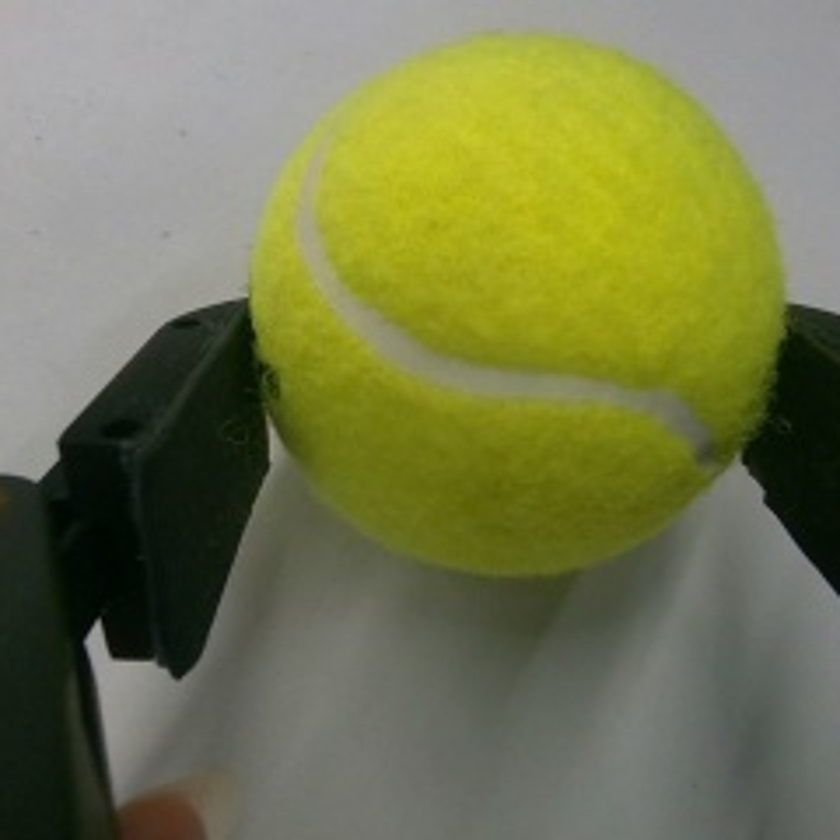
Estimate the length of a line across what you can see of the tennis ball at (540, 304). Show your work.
Physical size ~ 5.5 cm
Opposite edges: (253, 304), (782, 304)
Apparent size = 782 - 253 = 529 px
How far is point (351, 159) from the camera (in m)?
0.071
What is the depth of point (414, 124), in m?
0.069
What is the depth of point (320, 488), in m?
0.087
